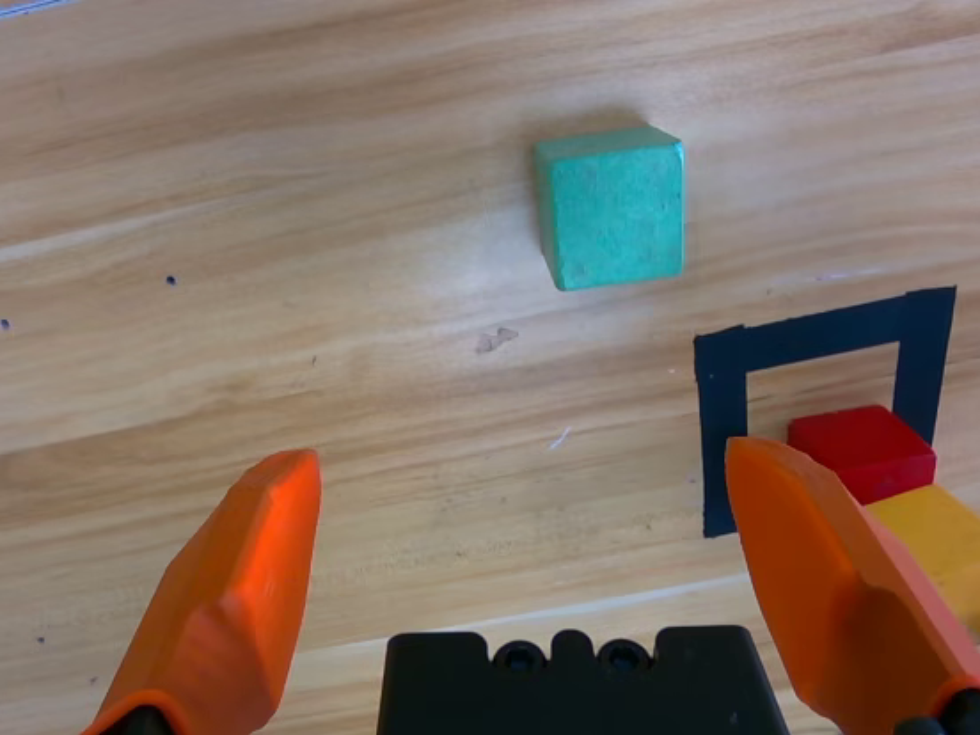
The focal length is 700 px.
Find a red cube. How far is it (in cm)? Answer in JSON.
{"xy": [867, 444], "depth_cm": 27.1}
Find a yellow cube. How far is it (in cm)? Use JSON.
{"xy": [973, 563], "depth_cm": 22.0}
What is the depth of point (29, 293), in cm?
25.5
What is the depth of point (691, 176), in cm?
24.4
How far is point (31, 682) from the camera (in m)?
0.355
